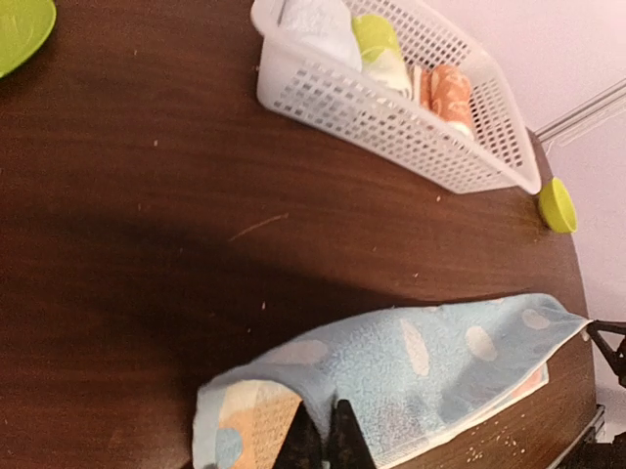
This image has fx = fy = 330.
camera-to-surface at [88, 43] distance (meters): 0.217
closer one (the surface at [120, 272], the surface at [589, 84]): surface at [120, 272]
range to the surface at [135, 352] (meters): 0.181
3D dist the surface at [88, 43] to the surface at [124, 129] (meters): 0.118
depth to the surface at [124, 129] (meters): 0.218
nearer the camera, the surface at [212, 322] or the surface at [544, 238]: surface at [212, 322]
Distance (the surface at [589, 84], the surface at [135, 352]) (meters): 0.958
